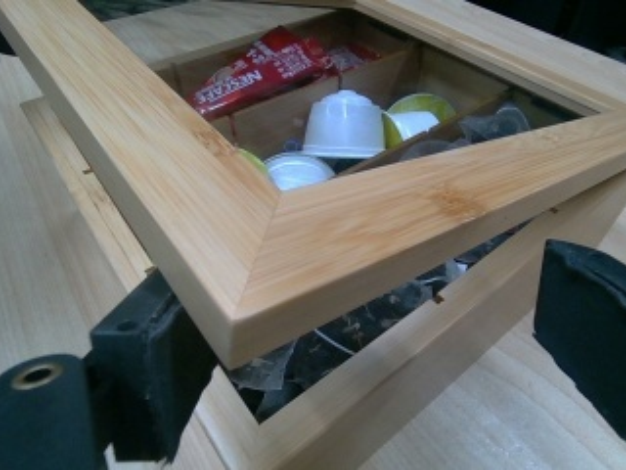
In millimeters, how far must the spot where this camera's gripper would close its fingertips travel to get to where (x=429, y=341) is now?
37

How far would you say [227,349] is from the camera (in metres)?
0.063

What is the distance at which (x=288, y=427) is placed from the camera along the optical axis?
0.368ft

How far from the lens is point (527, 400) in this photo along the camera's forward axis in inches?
7.33

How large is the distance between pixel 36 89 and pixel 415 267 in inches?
16.75

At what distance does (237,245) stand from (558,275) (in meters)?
0.062

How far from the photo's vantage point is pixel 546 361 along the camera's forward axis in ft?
0.650

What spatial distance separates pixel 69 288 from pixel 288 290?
0.216 meters

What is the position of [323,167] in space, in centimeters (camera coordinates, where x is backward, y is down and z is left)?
(-21.4, -3.4, -0.6)

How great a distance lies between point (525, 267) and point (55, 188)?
29.2cm

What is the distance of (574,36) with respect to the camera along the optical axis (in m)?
1.489

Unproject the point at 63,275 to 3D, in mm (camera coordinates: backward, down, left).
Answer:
(-246, 22, 138)

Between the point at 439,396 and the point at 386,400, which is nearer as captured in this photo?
the point at 386,400

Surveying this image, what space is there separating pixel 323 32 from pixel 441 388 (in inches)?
9.69

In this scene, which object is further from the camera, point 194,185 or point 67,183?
point 67,183

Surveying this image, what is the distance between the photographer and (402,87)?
0.272 m

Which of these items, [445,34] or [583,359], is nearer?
[583,359]

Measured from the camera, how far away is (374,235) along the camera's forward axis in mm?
79

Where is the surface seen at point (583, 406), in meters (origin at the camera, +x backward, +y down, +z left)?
(-0.183, 0.078, -0.123)

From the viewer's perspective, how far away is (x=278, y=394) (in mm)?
136

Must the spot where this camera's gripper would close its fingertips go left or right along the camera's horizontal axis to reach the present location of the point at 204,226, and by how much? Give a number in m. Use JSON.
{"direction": "left", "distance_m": 0.035}

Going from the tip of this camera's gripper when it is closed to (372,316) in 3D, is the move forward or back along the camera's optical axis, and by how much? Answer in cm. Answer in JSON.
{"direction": "forward", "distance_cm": 3.6}

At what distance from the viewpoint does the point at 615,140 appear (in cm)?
16.2

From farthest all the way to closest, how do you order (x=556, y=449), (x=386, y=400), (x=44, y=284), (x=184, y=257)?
(x=44, y=284) → (x=556, y=449) → (x=386, y=400) → (x=184, y=257)

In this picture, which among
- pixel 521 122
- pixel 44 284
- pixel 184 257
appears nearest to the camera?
pixel 184 257

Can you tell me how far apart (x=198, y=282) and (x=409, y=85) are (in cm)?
24.9

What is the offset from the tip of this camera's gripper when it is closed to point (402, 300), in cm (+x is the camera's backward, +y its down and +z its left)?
(-3.8, 1.7, -1.5)
